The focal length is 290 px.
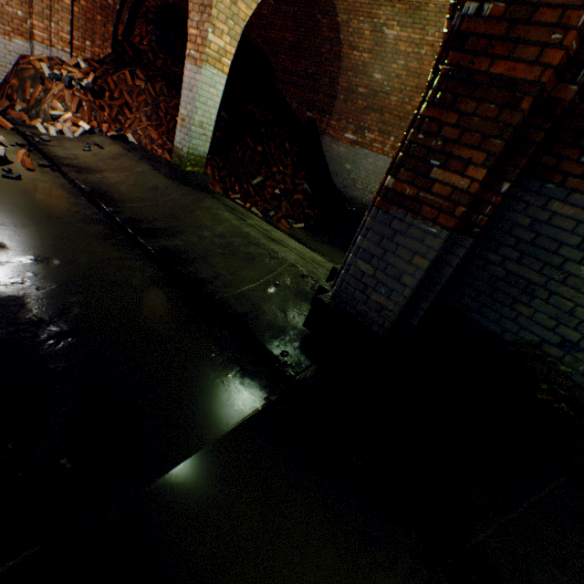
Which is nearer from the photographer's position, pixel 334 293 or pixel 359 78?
pixel 334 293

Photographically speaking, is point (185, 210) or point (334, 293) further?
point (185, 210)

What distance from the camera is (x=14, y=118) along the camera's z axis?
6258 mm

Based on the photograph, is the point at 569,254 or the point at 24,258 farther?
the point at 24,258

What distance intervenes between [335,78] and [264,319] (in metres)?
8.12

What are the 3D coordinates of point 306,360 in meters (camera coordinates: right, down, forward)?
(0.13, 0.65, 2.77)

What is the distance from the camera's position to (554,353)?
246cm

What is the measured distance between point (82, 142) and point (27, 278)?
16.7 feet

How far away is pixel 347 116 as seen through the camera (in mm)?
8289

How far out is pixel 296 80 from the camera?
8.95m

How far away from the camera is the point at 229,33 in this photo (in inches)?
178

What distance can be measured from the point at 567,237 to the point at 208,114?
523 centimetres

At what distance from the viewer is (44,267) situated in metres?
2.78

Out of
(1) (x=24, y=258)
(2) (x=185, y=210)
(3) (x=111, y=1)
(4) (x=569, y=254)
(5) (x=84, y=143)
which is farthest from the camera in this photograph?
(3) (x=111, y=1)

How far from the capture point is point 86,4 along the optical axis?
6855 millimetres

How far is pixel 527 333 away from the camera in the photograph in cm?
257

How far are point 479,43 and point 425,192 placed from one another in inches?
38.4

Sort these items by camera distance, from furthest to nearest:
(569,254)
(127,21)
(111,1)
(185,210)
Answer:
(127,21)
(111,1)
(185,210)
(569,254)

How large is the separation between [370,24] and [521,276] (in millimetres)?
7055

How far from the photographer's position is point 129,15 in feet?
25.5

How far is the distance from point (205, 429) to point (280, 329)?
1277mm

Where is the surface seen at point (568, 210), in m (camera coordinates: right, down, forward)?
(2.20, -0.65, 2.33)

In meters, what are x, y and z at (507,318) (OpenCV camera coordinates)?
(1.97, 0.25, 2.67)
